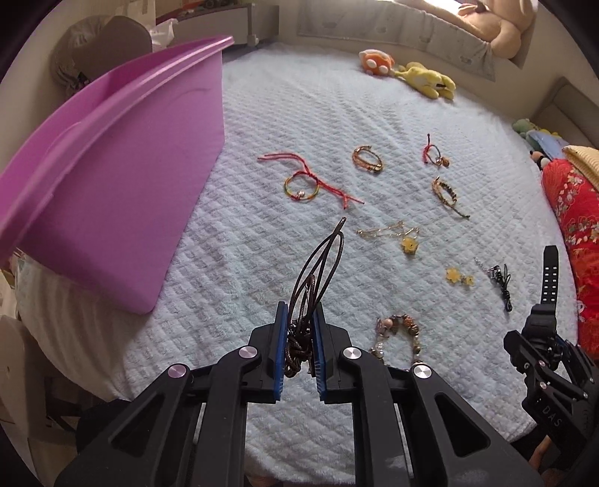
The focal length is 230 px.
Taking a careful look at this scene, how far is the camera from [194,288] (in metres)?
0.22

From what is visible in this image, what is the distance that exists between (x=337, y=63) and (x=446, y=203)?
77.7cm

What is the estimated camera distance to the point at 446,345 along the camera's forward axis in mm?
200

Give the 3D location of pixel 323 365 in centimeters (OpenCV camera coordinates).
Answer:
(0.8, 3.9, 7.2)

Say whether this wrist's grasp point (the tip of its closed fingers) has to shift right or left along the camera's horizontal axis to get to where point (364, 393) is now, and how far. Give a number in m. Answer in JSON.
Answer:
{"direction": "right", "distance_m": 0.019}

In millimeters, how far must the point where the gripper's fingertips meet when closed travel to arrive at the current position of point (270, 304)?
92

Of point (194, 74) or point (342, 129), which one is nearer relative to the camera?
point (194, 74)

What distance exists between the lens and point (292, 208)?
27.5 centimetres

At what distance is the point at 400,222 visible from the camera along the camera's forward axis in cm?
27.9

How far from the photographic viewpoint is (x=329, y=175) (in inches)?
12.34

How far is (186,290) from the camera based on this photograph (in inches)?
8.50

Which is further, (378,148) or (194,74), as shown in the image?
(378,148)

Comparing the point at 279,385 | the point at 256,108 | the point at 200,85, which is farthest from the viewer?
the point at 256,108

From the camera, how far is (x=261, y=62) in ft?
2.07

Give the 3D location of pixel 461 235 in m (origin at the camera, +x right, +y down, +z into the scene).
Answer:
(0.237, -0.023, 0.278)

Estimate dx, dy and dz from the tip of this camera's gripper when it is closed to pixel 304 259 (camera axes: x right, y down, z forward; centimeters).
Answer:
(0.5, -2.6, 11.3)

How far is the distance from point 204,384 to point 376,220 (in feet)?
0.85

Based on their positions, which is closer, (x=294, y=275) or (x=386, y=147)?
(x=294, y=275)

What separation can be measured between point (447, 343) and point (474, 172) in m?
0.38

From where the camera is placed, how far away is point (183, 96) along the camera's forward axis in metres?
0.16

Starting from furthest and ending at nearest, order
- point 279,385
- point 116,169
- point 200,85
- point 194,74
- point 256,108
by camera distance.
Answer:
point 256,108 → point 200,85 → point 194,74 → point 116,169 → point 279,385

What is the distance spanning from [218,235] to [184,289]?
2.80 inches

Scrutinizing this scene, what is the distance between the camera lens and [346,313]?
21.7 centimetres

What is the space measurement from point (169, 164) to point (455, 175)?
0.46m

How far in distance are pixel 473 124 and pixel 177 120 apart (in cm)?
87.2

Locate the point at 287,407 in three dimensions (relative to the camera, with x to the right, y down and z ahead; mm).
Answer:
(-11, 138, 169)

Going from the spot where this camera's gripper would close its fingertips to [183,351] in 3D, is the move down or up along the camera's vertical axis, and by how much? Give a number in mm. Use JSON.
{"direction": "down", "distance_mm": 61}
